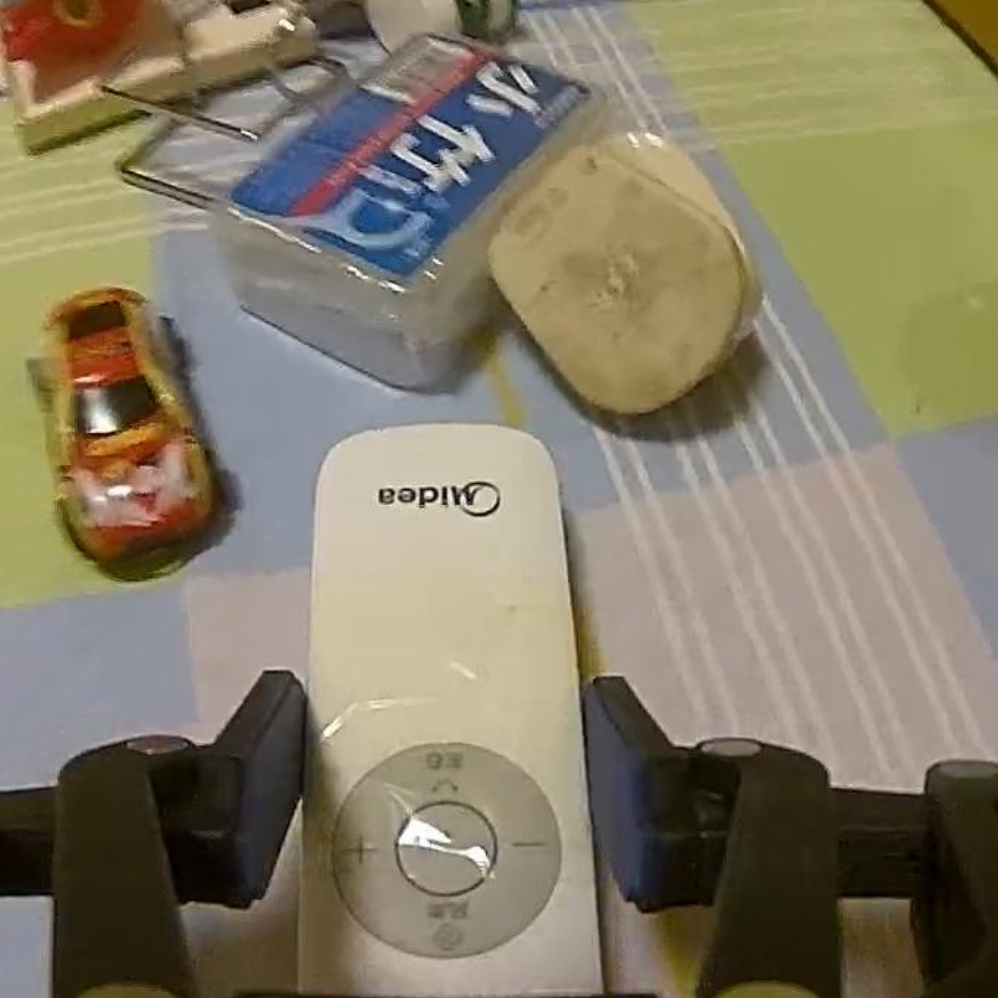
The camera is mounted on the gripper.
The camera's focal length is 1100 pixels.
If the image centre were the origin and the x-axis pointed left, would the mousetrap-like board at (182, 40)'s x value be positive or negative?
positive
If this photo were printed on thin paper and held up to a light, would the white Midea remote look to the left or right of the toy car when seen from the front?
right
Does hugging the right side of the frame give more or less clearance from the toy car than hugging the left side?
more
